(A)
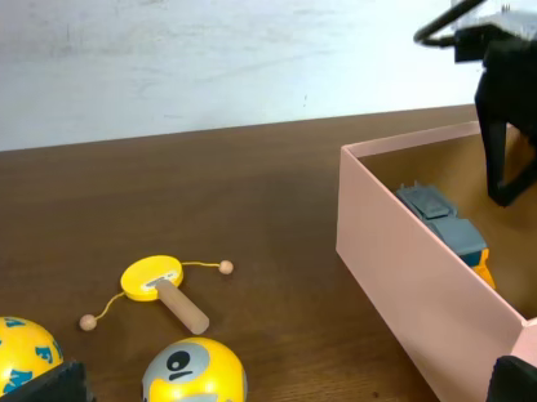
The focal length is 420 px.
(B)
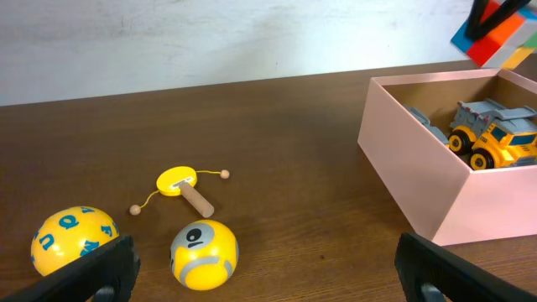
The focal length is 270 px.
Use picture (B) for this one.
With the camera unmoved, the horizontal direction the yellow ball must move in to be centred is right.
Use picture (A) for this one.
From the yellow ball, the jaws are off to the right as seen in the photo.
